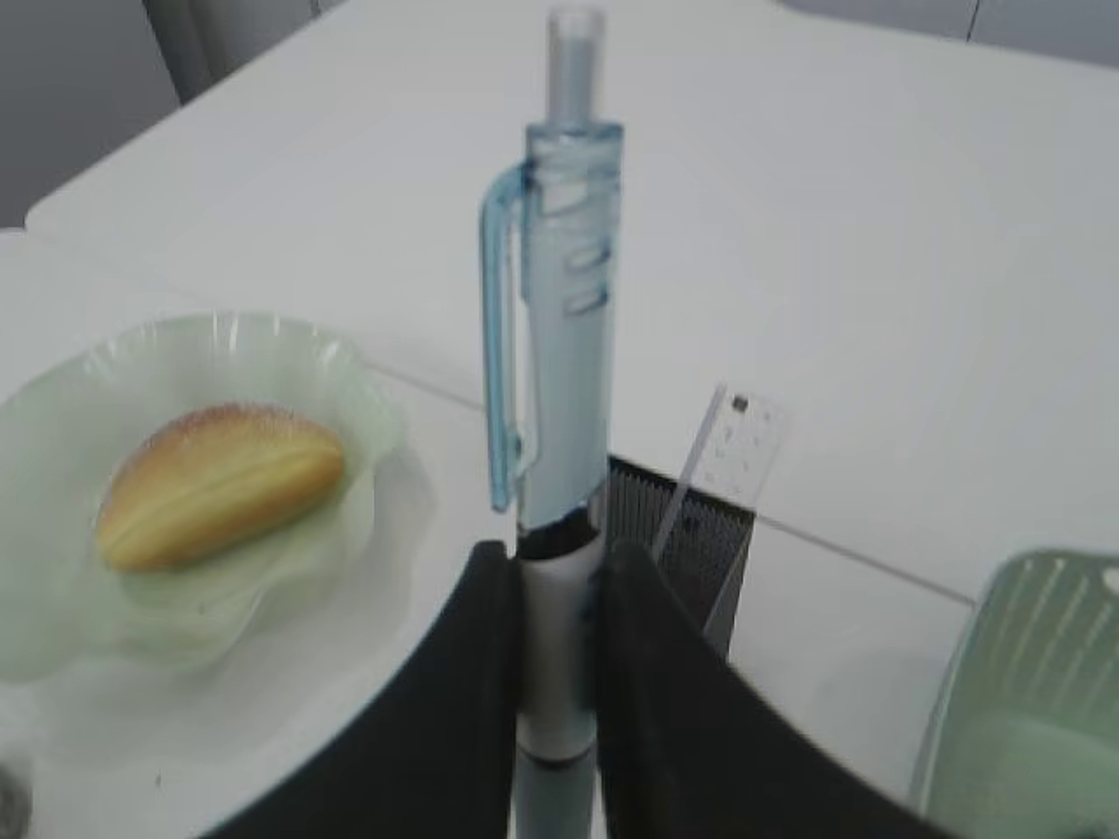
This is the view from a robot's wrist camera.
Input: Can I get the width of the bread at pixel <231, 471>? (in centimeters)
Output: 7 cm
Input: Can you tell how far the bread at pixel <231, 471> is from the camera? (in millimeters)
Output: 412 mm
